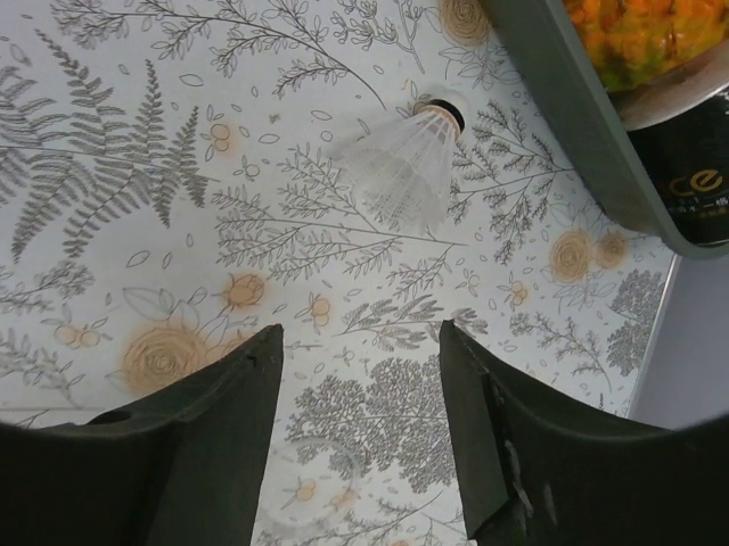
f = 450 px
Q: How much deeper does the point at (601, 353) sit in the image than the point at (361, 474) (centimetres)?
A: 6.5 cm.
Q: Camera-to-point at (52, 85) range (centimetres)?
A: 19.7 cm.
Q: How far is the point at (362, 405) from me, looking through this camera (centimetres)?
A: 28.5 cm.
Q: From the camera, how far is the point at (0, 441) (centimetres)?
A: 3.9 cm.
